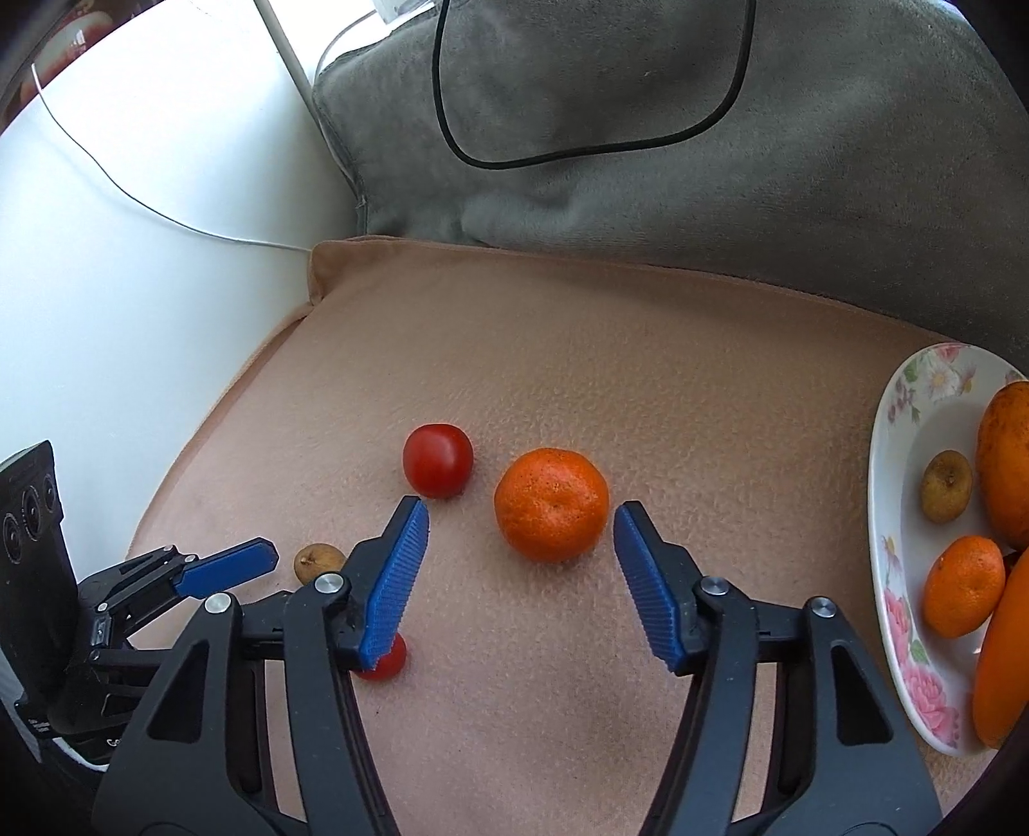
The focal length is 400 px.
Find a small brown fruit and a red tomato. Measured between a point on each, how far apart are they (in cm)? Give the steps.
Small brown fruit: pixel (319, 558), depth: about 15.1 cm
Red tomato: pixel (437, 451), depth: about 16.3 cm
Gap across the image: about 7.3 cm
Depth gap = 16.3 - 15.1 = 1.2 cm
Total distance = sqrt(gap across the image^2 + depth gap^2) = sqrt(7.3^2 + 1.2^2) = 7.4 cm
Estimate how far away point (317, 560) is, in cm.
15.0
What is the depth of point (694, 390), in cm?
16.4
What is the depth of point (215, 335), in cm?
27.1
